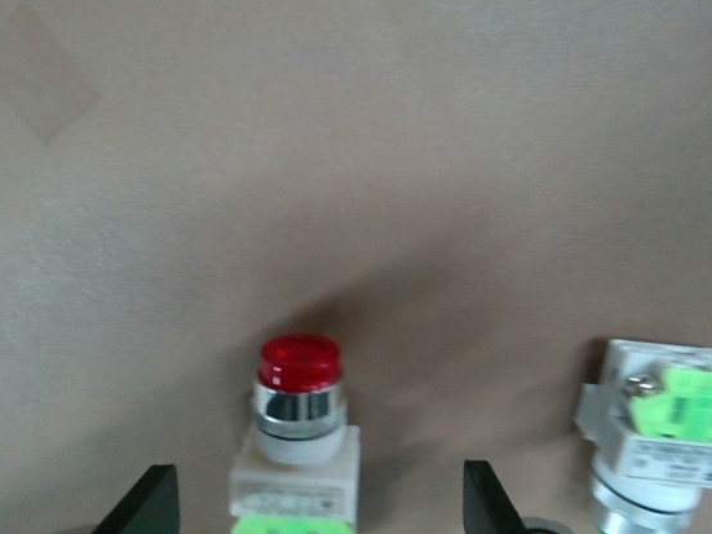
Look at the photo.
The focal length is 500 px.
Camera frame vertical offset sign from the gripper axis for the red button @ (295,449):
up
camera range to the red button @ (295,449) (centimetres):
14
